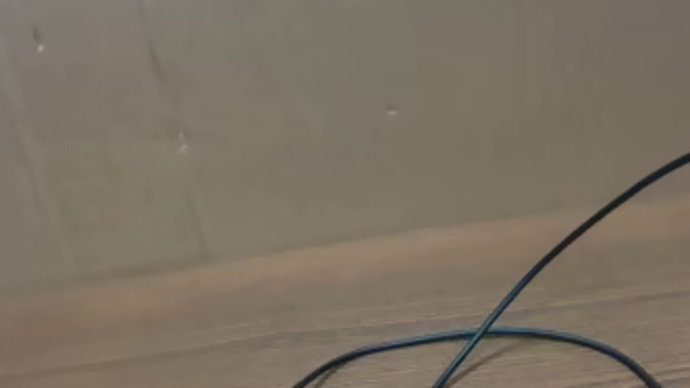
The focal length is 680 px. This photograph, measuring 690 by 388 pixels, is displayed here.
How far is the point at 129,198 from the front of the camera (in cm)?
64.2

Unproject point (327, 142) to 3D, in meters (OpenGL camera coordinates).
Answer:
(-0.016, 0.046, -0.620)

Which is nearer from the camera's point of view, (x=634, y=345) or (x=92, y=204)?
(x=634, y=345)

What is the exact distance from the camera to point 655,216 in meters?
0.583

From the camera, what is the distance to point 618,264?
1.693 ft

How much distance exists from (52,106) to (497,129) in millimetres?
401

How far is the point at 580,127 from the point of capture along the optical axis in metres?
0.609

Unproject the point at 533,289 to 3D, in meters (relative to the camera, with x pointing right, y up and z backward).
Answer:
(0.141, -0.072, -0.501)

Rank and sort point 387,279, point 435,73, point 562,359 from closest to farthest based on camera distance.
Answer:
1. point 562,359
2. point 387,279
3. point 435,73

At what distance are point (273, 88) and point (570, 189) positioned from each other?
287 mm

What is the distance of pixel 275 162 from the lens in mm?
627

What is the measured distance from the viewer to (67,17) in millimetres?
592

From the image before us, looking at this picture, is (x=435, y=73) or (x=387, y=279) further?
(x=435, y=73)

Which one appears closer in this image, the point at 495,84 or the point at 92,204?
the point at 495,84

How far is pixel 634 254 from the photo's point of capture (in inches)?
20.69

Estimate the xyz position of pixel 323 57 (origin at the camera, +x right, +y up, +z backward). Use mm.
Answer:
(-19, 117, -597)

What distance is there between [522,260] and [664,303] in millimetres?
123

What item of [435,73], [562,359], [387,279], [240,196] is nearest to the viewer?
[562,359]

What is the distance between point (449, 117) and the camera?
0.610m

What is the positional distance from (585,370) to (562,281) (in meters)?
0.115

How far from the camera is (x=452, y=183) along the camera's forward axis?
0.629m

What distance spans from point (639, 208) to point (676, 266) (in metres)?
0.114

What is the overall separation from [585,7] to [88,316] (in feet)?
1.655
